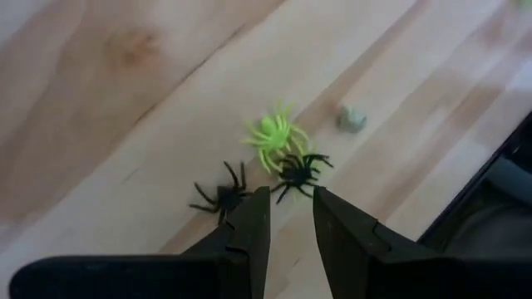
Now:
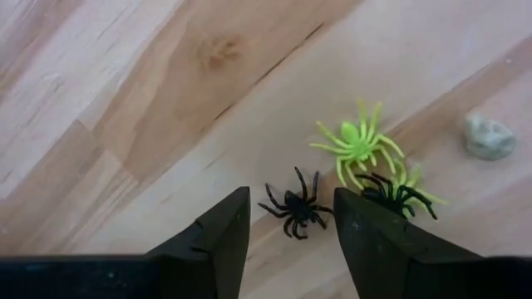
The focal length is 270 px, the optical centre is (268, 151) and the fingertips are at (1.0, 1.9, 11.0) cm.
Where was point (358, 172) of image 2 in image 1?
[277, 157]
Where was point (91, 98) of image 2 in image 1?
out of view
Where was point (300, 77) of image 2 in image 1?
[225, 77]
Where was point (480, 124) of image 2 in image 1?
[352, 110]
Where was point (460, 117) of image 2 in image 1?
[336, 104]
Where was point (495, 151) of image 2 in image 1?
[359, 126]
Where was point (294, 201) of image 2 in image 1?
[225, 194]
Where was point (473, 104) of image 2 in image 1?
[342, 94]
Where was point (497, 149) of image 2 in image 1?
[360, 125]
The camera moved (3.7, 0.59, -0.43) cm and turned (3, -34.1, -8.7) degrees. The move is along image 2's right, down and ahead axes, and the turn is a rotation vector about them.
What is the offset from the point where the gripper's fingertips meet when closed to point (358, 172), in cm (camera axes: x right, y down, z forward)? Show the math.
Same point in image 1: (277, 157)
Lens distortion: small
Without the rotation = (277, 157) rotated by (-3, 34.1, 8.7) degrees = (461, 191)
Disparity in x = 461 − 358 = 103 px
Pixels from centre = 461 − 268 = 193 px
Depth = (focal length × move right − pixels from centre × move ahead) / disparity = (270 × 3.7 − 193 × (-0.43)) / 103 = (999 − (-82.99)) / 103 = 1081.99 / 103 = 10.5 cm
Right of the camera = (x − centre x) × depth / focal length = (358 − 268) × 10.5 / 270 = 3.5 cm
Down from the camera = (y − centre y) × depth / focal length = (172 − 151) × 10.5 / 270 = 0.8 cm
From the fingertips = (right, down, depth) − fingertips = (3.5, 0.8, 10.5) − (1.0, 1.9, 11.0) = (2.5, -1.1, -0.5) cm
Would closing now pinch that exact spot? maybe
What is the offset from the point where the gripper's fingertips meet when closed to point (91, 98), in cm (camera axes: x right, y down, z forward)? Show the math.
Same point in image 1: out of view, so can't triangulate
Estimated depth ≈ 11.4 cm
Right of the camera = (x − centre x) × depth / focal length = (91 − 268) × 11.4 / 270 = -7.5 cm
Down from the camera = (y − centre y) × depth / focal length = (98 − 151) × 11.4 / 270 = -2.2 cm
From the fingertips = (right, down, depth) − fingertips = (-7.5, -2.2, 11.4) − (1.0, 1.9, 11.0) = (-8.5, -4.1, 0.4) cm
Would closing now pinch that exact spot? no
